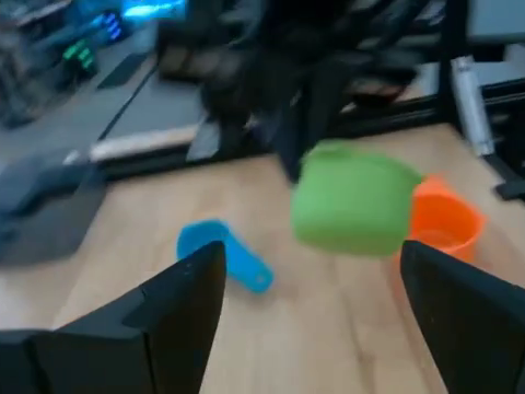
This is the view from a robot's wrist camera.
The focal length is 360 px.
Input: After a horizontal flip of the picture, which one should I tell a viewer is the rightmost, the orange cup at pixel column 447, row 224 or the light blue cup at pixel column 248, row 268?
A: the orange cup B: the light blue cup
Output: B
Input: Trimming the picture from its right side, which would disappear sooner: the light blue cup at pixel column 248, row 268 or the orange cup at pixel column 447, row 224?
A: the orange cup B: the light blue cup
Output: A
